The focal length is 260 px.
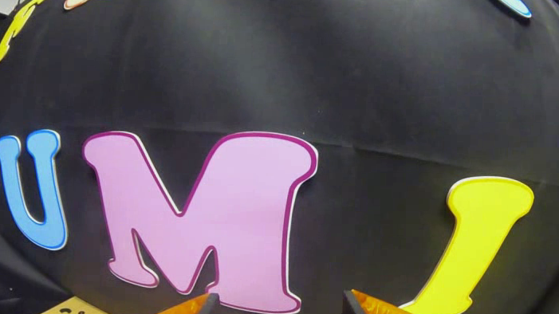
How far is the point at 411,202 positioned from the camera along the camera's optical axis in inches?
10.35

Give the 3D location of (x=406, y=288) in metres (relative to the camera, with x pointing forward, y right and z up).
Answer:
(0.278, 0.178, -0.200)

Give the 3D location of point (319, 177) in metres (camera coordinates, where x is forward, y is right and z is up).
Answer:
(0.277, 0.044, -0.025)

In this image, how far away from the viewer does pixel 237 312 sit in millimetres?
329

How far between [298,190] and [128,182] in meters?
0.233

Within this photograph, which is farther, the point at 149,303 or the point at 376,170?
the point at 149,303

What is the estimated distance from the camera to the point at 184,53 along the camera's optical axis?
11.08 inches

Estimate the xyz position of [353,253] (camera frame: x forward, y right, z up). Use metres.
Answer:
(0.282, 0.092, -0.132)

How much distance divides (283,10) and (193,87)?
151 mm

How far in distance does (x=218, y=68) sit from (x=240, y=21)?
0.074 m

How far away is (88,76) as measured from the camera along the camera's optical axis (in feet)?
0.990

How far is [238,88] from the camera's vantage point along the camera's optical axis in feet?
0.914

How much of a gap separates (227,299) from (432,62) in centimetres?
45.6

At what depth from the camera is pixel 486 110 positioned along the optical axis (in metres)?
0.235

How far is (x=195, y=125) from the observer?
0.950 feet

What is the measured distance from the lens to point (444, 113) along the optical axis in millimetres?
246

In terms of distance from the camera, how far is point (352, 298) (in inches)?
4.71

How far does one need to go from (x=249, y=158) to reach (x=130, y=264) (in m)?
0.302

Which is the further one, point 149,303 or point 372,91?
point 149,303

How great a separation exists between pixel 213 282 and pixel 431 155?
0.347 metres

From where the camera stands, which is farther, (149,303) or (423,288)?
(149,303)
